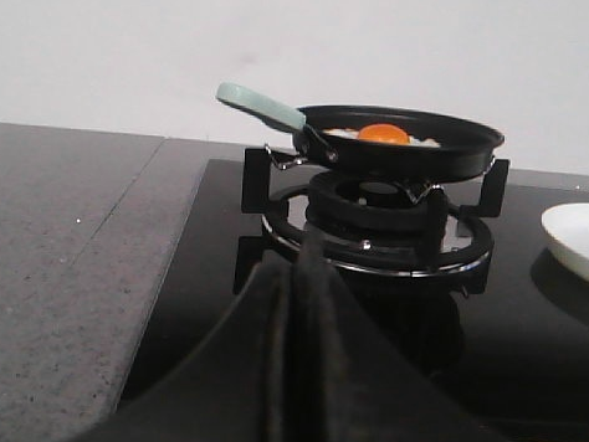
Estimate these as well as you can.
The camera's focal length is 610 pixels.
Verify: pixel <561, 202> has smaller depth from the camera than pixel <165, 383>.
(a) Yes
(b) No

b

Verify: pixel <106, 202> has smaller depth from the camera than pixel <498, 112>.
(a) No
(b) Yes

b

Verify: pixel <353, 45> has smaller depth from the camera than pixel <378, 230>.
(a) Yes
(b) No

b

What's the depth to pixel <558, 186>?
(a) 27.6 in
(b) 45.5 in
(c) 16.7 in
(d) 10.1 in

a

